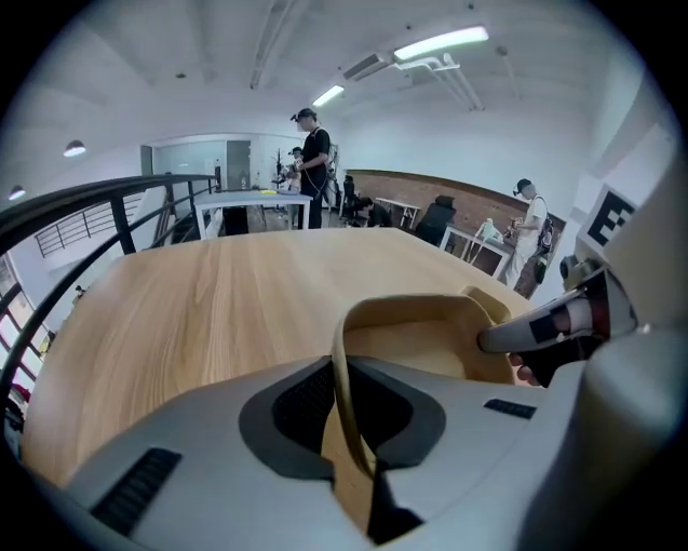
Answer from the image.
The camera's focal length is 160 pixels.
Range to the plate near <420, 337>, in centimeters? 14.3
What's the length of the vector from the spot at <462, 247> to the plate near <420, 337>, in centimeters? 316.5
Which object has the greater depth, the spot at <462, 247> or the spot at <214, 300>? spot at <462, 247>
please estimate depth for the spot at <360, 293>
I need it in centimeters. 30.1
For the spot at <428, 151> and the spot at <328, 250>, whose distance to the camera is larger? spot at <428, 151>
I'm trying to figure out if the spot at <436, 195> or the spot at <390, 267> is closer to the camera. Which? spot at <390, 267>
